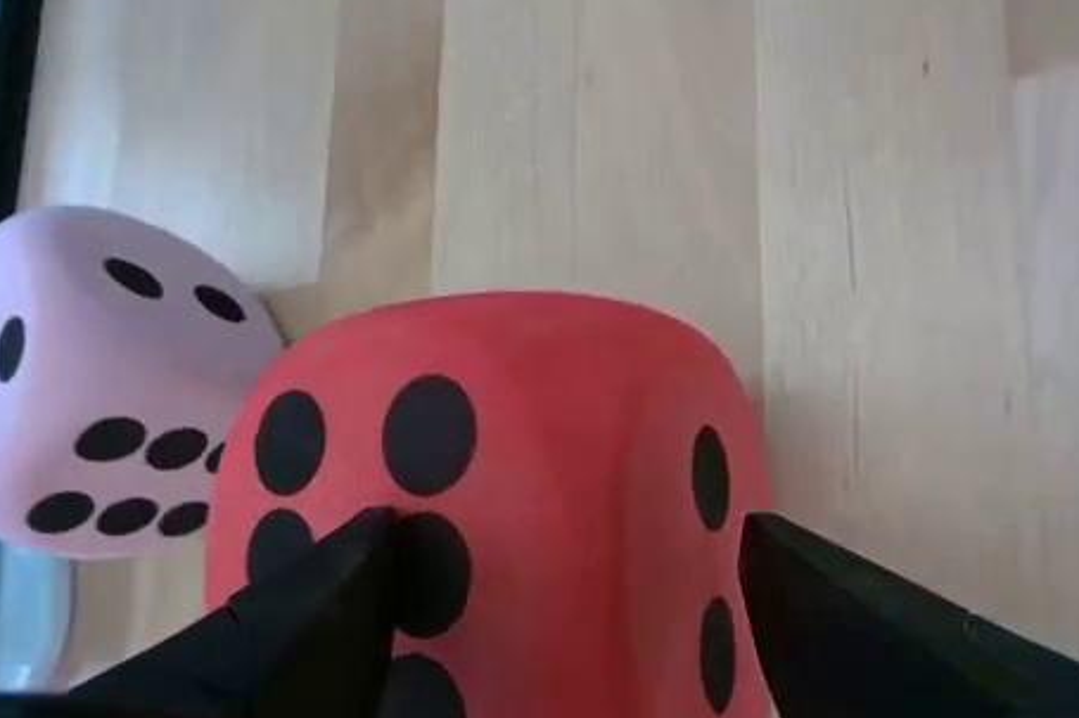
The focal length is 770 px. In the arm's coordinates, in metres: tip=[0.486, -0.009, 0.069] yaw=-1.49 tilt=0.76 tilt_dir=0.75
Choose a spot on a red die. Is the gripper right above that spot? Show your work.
Red die: pixel (511, 453)
Going straight down, the gripper lands at: (563, 547)
Gap right in the picture ≈ 0.002 m
Gap up in the picture ≈ 0.011 m
Picture right, in the arm's axes = (cos(yaw), sin(yaw)) = (cos(-1.49), sin(-1.49)) = (0.081, -0.997)
Picture up, in the arm's axes = (-sin(yaw), cos(yaw)) = (0.997, 0.081)
Move = gap right · picture right + gap up · picture up = 0.002 · (0.081, -0.997) + 0.011 · (0.997, 0.081) = (0.011, -0.001) m
Goal = tip + move = (0.486, -0.009) + (0.011, -0.001) = (0.497, -0.010) m
Distance to move = √(0.011² + (-0.001)²) = 0.011 m
Lined up (within 0.02 m)? 0.011 < 0.02, so yes
